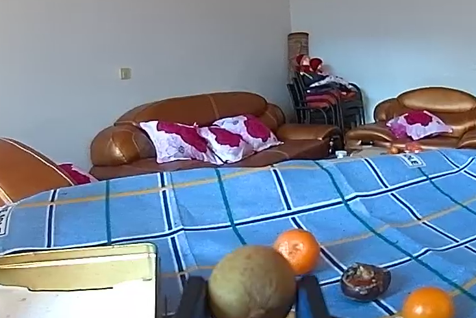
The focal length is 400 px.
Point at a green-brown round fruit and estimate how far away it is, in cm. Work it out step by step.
Location: (254, 281)
Opposite edges: (209, 296), (295, 287)
Size in pixels = √((295 − 209)² + (296 − 287)²) = 86 px
Physical size ≈ 2.5 cm
Depth = focal length × physical size ÷ size in pixels = 400 × 2.5 ÷ 86 = 11.6 cm
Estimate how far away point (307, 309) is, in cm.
10.1
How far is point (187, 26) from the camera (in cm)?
335.3
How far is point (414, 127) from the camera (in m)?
3.283
